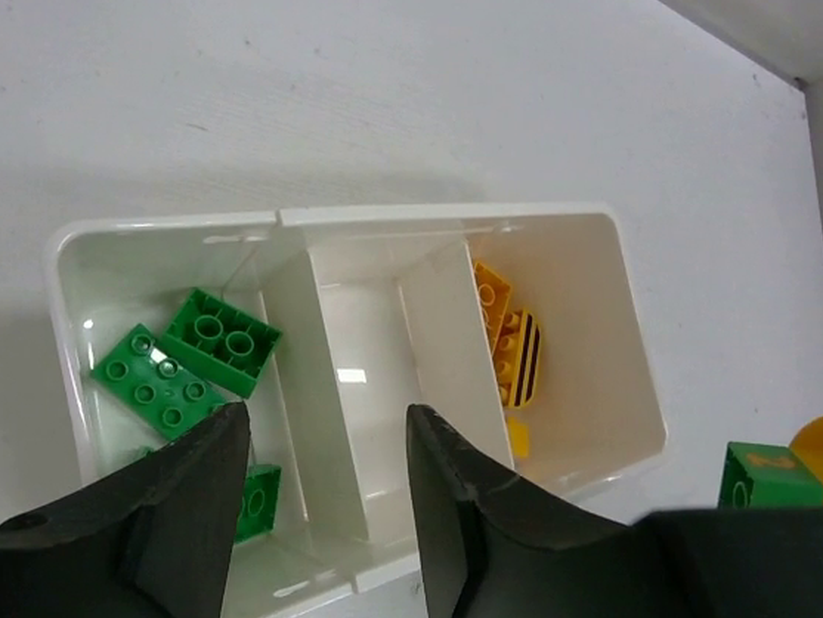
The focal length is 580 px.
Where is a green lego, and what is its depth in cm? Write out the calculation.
Location: (225, 345)
Opposite edges: (174, 319), (263, 365)
Apparent span = sqrt((263 - 174)^2 + (365 - 319)^2) = 100 px
True span: about 4.5 cm
Distance = focal length * true span / apparent span = 580 * 4.5 / 100 = 26.1 cm
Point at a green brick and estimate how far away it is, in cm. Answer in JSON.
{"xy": [763, 475], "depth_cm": 18.8}
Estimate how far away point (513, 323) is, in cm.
34.5
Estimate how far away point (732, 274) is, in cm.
53.4
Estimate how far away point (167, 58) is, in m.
0.299
